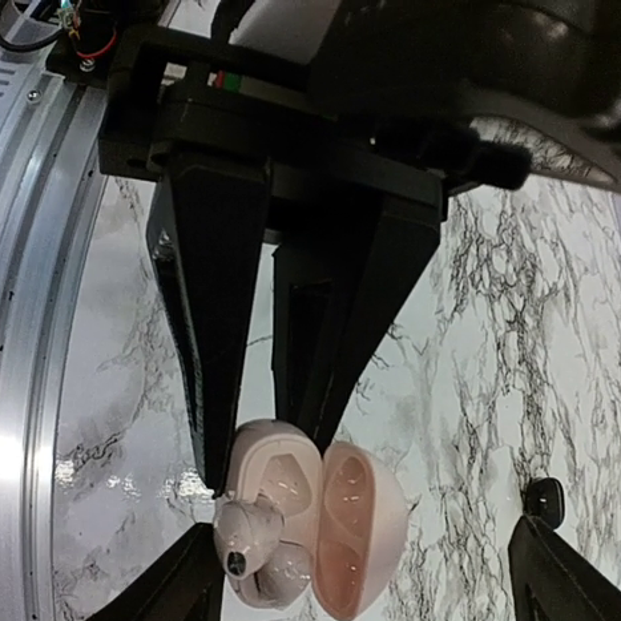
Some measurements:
Q1. From this vantage point, how far off is the earbud seen at column 248, row 528? A rough figure will do.
A1. 3 inches

Q2. How much do the fingers need to go left or right to get in line with the earbud seen at column 248, row 528? A rough figure will do.
A2. 1 inch to the left

Q3. fingertips to the pale pink charging case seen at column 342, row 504 under 1 inch? Reply YES or NO.
A3. YES

